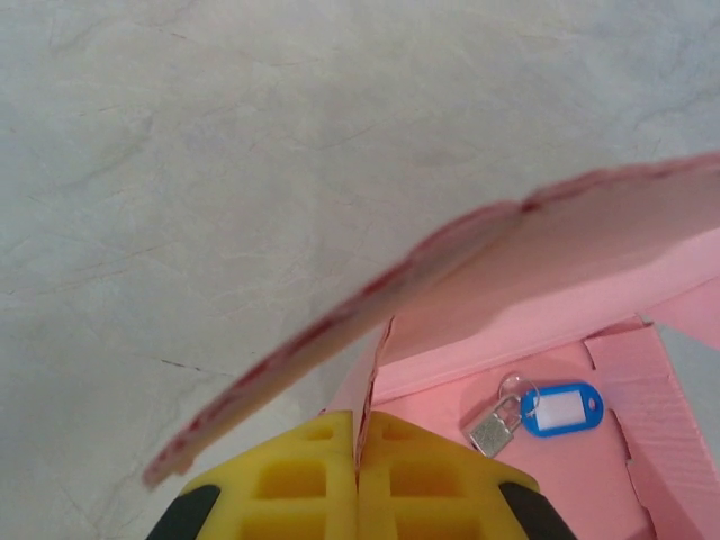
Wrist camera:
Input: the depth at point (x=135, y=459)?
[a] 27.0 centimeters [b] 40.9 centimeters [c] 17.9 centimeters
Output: c
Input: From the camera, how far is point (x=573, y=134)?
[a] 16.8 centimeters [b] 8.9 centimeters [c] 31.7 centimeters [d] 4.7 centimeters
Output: c
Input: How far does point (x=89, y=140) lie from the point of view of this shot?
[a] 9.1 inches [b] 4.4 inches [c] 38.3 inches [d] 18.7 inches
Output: a
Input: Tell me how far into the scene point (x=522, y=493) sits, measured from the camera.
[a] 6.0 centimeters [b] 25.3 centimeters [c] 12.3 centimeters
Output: a
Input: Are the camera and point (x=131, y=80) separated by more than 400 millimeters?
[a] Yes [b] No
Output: b
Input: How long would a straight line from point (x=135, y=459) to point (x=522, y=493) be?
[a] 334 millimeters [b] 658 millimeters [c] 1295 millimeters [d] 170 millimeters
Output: d
